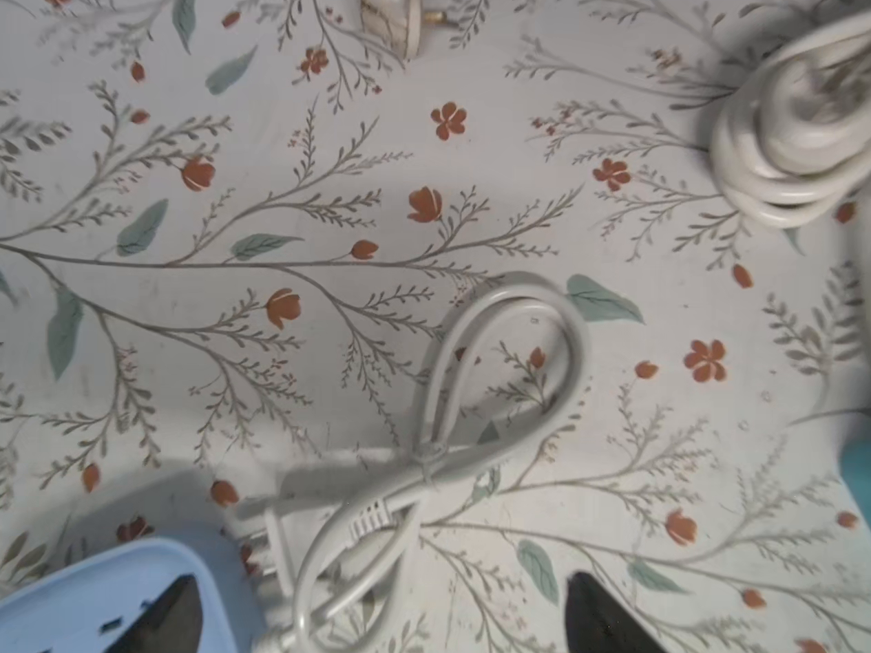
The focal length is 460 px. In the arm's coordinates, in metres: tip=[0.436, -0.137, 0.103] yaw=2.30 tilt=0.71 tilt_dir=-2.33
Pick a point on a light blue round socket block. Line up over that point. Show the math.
Light blue round socket block: pixel (62, 637)
Where the gripper would land: (394, 536)
Error right in the image ≈ -0.115 m
Error up in the image ≈ -0.028 m
Image right, in the arm's axes = (cos(yaw), sin(yaw)) = (cos(2.30), sin(2.30)) = (-0.666, 0.746)
Image up, in the arm's axes = (-sin(yaw), cos(yaw)) = (-0.746, -0.666)
Move = error right * image right + error up * image up = -0.115 * (-0.666, 0.746) + (-0.028) * (-0.746, -0.666) = (0.097, -0.067) m
New position = tip + move = (0.436, -0.137) + (0.097, -0.067) = (0.533, -0.204) m
Length of the move = sqrt(0.097^2 + (-0.067)^2) = 0.118 m
Lined up before the move (within 0.02 m)? 0.118 >= 0.02, so no
